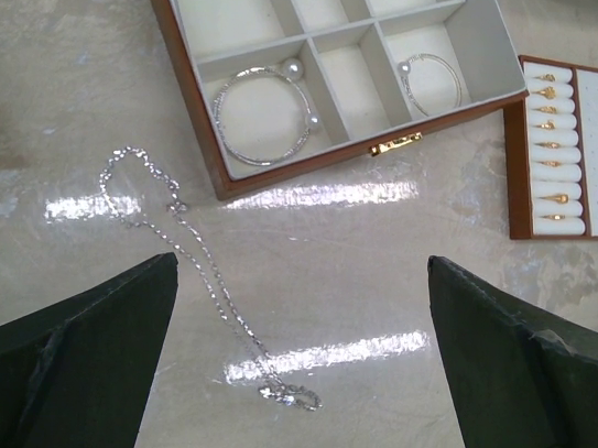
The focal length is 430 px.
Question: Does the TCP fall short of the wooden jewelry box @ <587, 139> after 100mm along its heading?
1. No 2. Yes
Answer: 2.

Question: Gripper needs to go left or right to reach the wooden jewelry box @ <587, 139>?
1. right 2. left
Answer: 1.

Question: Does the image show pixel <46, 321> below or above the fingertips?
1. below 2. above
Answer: 1.

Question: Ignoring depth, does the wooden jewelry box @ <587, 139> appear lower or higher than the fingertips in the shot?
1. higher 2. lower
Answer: 1.

